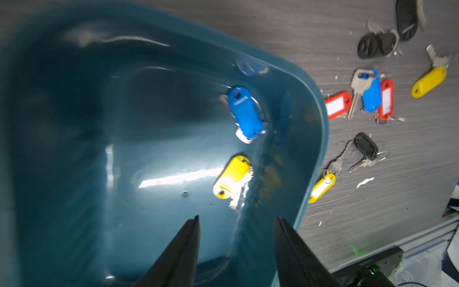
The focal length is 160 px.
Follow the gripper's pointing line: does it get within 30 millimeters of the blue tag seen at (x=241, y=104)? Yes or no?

no

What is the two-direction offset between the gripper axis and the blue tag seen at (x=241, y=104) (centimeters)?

right: 0.7 centimeters, then up: 5.0 centimeters

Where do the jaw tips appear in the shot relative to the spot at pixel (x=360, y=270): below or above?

above

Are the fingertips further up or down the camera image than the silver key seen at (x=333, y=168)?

down

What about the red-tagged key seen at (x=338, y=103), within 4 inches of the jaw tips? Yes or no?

no

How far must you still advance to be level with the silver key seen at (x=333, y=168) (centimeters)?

11.0 centimeters

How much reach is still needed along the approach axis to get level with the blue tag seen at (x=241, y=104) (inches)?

3.0 inches

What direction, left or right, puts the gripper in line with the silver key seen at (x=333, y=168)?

right

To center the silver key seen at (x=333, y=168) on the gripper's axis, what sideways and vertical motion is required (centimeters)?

right: 13.4 centimeters, then down: 4.1 centimeters

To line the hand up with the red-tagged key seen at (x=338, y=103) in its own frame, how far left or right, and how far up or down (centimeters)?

right: 12.0 centimeters, then up: 4.0 centimeters

